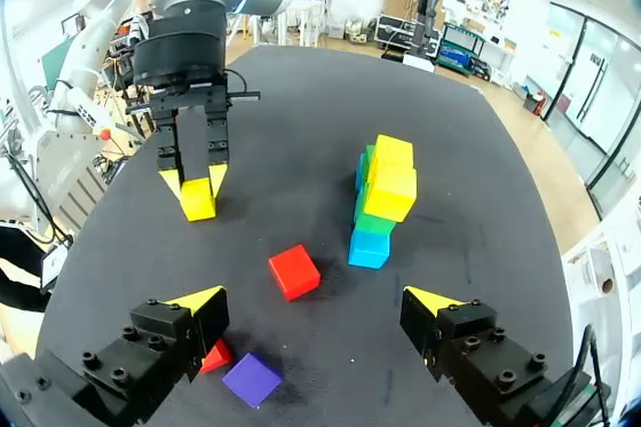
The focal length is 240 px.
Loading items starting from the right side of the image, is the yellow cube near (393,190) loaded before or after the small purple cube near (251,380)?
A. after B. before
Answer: B. before
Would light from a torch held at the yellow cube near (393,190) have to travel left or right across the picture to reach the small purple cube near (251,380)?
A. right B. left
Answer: B. left
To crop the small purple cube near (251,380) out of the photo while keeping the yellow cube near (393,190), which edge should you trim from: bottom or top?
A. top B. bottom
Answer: B. bottom
